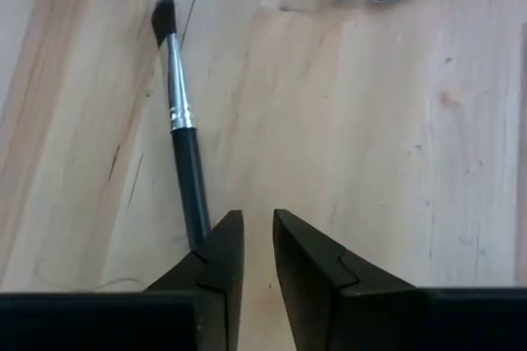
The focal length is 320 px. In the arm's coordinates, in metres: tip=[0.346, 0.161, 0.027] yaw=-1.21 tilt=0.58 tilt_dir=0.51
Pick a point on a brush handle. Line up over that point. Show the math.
Brush handle: at (188, 171)
Spot straight below the gripper: (263, 234)
Error right in the picture ≈ -0.032 m
Error up in the picture ≈ 0.027 m
Picture right, in the arm's axes = (cos(yaw), sin(yaw)) = (cos(-1.21), sin(-1.21)) = (0.353, -0.936)
Picture up, in the arm's axes = (-sin(yaw), cos(yaw)) = (0.936, 0.353)
Move = error right × picture right + error up × picture up = -0.032 × (0.353, -0.936) + 0.027 × (0.936, 0.353) = (0.014, 0.039) m
Target = tip + move = (0.346, 0.161) + (0.014, 0.039) = (0.360, 0.200) m
Length of the move = √(0.014² + 0.039²) = 0.041 m
Lined up to begin with (within 0.02 m)? 0.041 ≥ 0.02, so no
